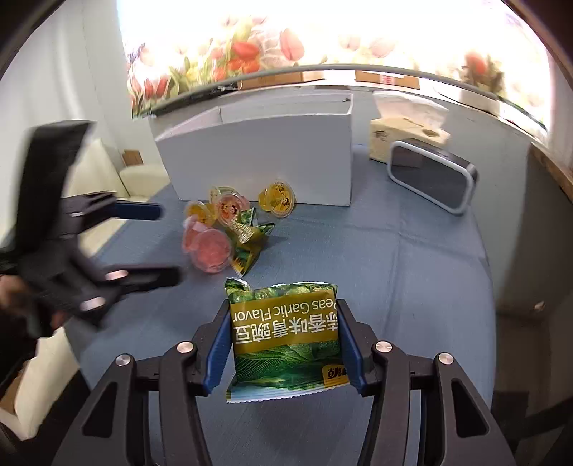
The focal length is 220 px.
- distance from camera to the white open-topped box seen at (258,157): 0.259 m
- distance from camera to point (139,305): 0.211 m
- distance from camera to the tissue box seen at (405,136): 0.284 m
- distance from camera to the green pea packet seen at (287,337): 0.100 m
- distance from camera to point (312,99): 0.346 m
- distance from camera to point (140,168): 0.983 m
